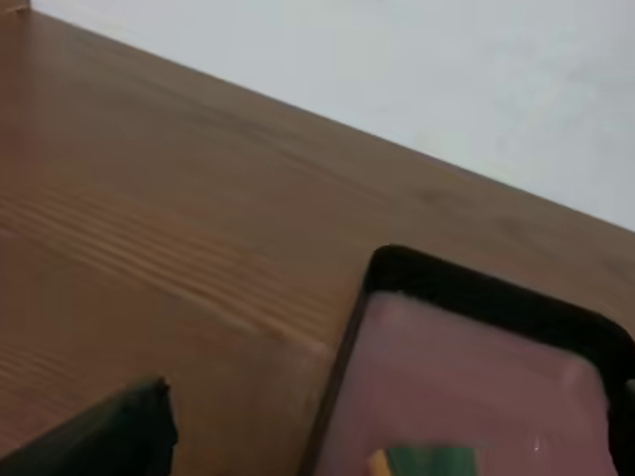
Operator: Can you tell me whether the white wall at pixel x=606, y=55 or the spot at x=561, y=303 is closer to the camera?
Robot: The spot at x=561, y=303, I think.
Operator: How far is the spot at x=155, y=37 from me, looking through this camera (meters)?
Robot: Roughly 0.630 m.
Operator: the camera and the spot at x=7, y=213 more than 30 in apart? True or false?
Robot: false
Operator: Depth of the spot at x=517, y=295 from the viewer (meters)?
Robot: Approximately 0.353 m.
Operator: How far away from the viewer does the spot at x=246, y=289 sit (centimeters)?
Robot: Looks like 36.1 cm.
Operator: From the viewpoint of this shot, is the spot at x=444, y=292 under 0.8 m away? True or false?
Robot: true
